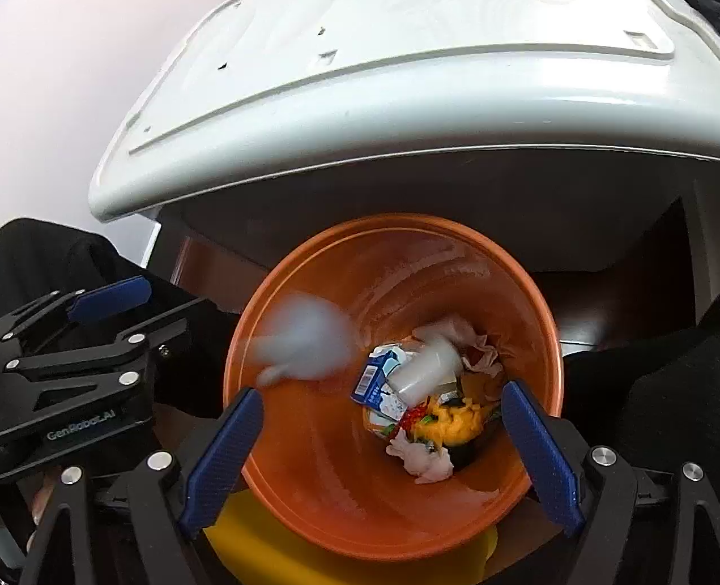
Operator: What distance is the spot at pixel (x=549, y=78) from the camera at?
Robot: approximately 0.140 meters
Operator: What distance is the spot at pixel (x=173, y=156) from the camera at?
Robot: approximately 0.241 meters
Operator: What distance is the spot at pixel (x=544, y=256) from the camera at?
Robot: approximately 0.386 meters
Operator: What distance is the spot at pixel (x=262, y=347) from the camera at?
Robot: approximately 0.279 meters
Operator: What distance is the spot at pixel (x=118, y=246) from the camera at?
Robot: approximately 0.608 meters
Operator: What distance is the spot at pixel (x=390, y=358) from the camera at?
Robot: approximately 0.407 meters
